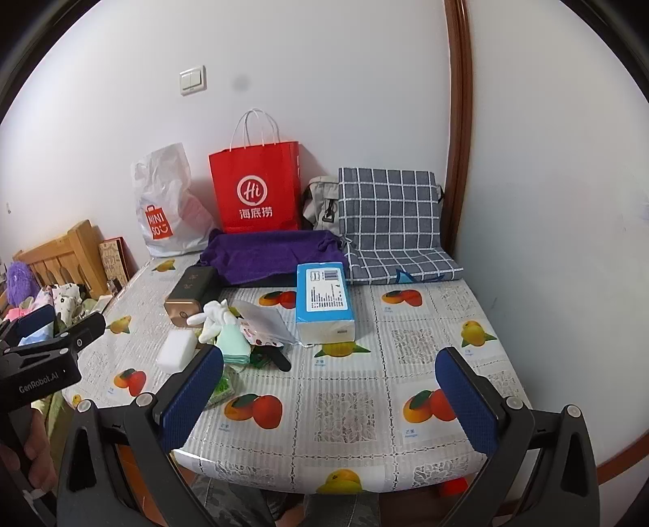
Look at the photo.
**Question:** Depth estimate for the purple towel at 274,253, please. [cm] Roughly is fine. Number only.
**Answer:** 64

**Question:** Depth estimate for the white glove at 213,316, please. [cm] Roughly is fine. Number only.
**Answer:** 37

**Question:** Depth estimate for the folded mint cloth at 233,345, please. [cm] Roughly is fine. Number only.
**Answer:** 34

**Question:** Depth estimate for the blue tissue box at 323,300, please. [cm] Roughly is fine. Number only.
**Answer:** 40

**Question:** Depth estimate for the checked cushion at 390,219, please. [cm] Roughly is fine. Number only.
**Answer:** 61

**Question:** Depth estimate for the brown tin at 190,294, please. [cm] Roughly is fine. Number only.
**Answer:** 41

